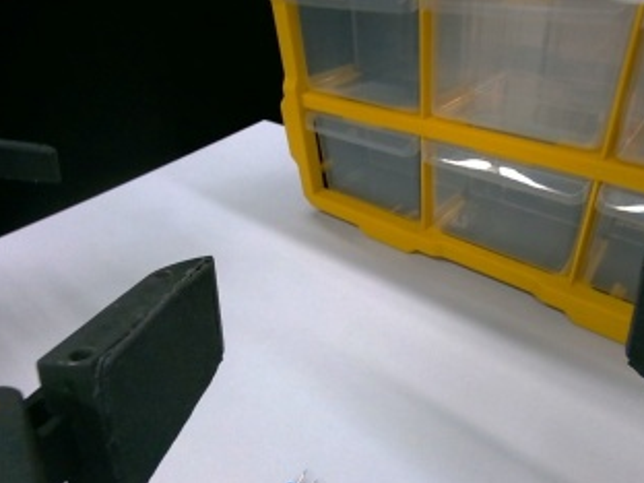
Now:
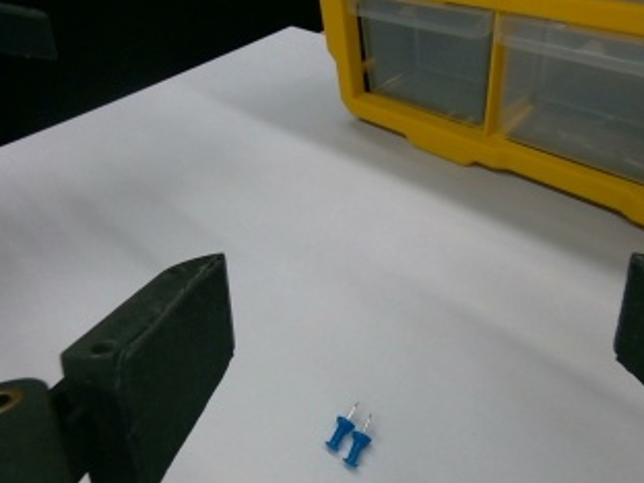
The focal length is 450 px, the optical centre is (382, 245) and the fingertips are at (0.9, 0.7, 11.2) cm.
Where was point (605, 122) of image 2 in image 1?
[515, 224]
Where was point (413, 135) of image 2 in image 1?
[365, 226]
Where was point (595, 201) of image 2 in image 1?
[514, 284]
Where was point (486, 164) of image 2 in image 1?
[425, 252]
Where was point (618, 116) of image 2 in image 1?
[523, 220]
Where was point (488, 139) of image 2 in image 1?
[425, 232]
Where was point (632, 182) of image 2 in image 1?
[540, 270]
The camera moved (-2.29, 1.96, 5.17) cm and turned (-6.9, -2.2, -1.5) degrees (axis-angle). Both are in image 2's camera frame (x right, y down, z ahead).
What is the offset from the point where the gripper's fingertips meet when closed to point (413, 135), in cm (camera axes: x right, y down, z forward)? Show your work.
Same point in image 1: (365, 226)
Lens distortion: small
Corrected for the turn = (365, 226) rotated by (6.9, 2.2, 1.5) degrees = (383, 171)
Parallax in y = 171 - 135 = 36 px
Pixels from centre = 171 - 245 = -74 px
Depth = (focal length × move down - pixels from centre × move ahead) / parallax = (450 × 1.96 - (-74) × 5.17) / 36 = (882 - (-382.58)) / 36 = 1264.58 / 36 = 35.1 cm
Right of the camera = (x - centre x) × depth / focal length = (413 - 382) × 35.1 / 450 = 2.4 cm
Down from the camera = (y - centre y) × depth / focal length = (135 - 245) × 35.1 / 450 = -8.6 cm
Offset = (right, down, depth) - fingertips = (2.4, -8.6, 35.1) - (0.9, 0.7, 11.2) = (1.5, -9.3, 23.9) cm
Between the fingers? no
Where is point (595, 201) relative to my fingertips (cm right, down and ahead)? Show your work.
Same point in image 1: (514, 284)
Lens distortion: small
Corrected for the turn = (514, 284) rotated by (6.9, 2.2, 1.5) degrees = (532, 234)
Parallax in x = 532 - 595 = -63 px
Pixels from centre = 532 - 382 = 150 px
Depth = (focal length × move right - pixels from centre × move ahead) / parallax = (450 × (-2.29) - 150 × 5.17) / (-63) = (-1030.5 - 775.5) / (-63) = -1806 / (-63) = 28.7 cm
Right of the camera = (x - centre x) × depth / focal length = (595 - 382) × 28.7 / 450 = 13.6 cm
Down from the camera = (y - centre y) × depth / focal length = (201 - 245) × 28.7 / 450 = -2.8 cm
Offset = (right, down, depth) - fingertips = (13.6, -2.8, 28.7) - (0.9, 0.7, 11.2) = (12.7, -3.5, 17.5) cm
Between the fingers? no
